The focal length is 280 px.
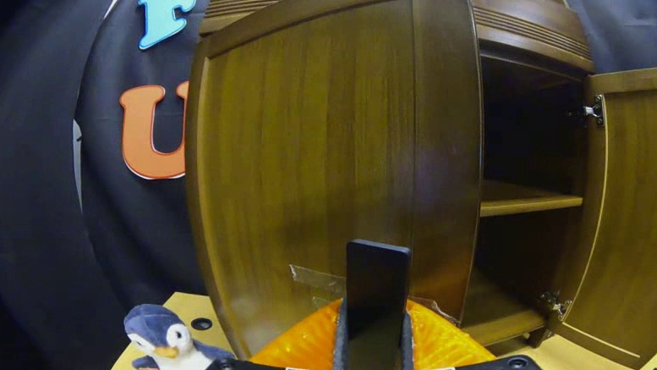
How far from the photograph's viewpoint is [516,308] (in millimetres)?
395

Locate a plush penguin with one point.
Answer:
[169, 355]

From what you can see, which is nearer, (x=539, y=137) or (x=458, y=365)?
(x=458, y=365)

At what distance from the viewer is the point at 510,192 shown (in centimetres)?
35.5

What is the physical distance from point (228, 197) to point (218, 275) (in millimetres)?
111

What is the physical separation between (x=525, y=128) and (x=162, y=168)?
85.5cm

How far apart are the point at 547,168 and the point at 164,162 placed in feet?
2.823

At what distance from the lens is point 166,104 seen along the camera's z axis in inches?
23.78

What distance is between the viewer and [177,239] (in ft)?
2.129

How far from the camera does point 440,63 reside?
0.112 m

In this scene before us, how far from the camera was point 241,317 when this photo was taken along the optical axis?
0.267 m

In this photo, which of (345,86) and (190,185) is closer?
(345,86)

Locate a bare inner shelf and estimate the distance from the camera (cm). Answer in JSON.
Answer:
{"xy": [526, 200], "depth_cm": 29.8}

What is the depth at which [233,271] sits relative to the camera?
251 mm

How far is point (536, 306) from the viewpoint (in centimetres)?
36.1

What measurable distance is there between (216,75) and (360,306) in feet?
0.805

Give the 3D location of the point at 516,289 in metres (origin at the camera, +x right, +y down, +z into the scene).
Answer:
(0.395, 0.265, 0.442)

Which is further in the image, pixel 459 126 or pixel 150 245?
pixel 150 245

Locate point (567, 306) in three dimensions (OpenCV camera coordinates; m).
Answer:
(0.385, 0.242, 0.273)
